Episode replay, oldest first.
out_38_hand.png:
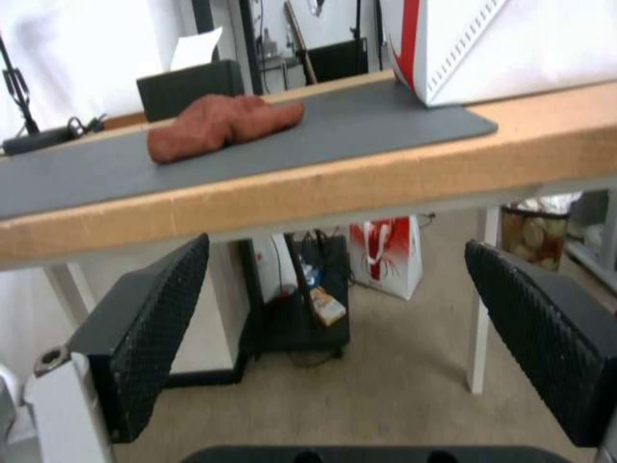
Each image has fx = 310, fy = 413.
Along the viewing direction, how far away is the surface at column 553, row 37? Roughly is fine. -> ~10 inches.
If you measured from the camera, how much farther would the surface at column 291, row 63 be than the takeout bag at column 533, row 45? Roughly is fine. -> ~75 inches.
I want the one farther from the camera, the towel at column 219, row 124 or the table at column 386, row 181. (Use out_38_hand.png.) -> The towel.
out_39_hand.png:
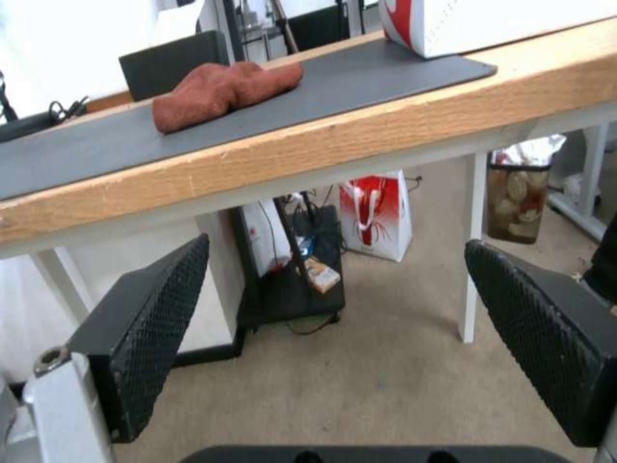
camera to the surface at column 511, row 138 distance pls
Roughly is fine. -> ~8 inches.
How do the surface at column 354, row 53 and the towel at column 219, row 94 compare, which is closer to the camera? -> The towel at column 219, row 94.
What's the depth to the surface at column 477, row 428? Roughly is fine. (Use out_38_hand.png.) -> ~34 inches.
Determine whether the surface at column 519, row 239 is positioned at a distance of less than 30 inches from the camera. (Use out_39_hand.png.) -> No.
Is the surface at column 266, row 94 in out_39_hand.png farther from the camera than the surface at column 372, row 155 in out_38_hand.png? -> Yes.
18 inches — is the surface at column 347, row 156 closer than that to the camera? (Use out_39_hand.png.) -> Yes.
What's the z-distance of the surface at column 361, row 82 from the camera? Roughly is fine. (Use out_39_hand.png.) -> ~11 inches.
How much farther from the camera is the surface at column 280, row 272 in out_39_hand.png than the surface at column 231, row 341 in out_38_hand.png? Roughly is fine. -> 7 inches.
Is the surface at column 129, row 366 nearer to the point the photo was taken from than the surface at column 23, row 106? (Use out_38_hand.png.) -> Yes.
